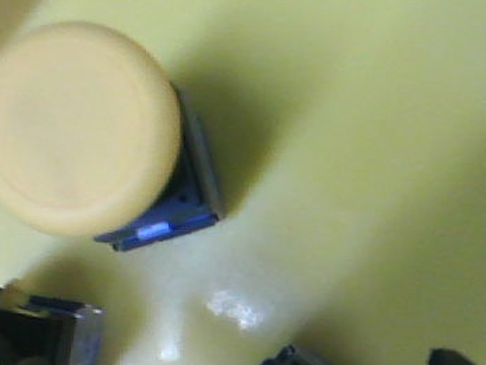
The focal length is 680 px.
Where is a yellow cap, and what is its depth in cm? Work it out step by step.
Pixel: (75, 112)
Opposite edges: (62, 23), (92, 234)
Apparent span = sqrt((92 - 62)**2 + (234 - 23)**2) = 213 px
True span ~ 3.9 cm
Distance = focal length * true span / apparent span = 680 * 3.9 / 213 = 12.5 cm
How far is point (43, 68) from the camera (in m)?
0.12
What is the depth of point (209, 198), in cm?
17.1
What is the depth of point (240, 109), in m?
0.20
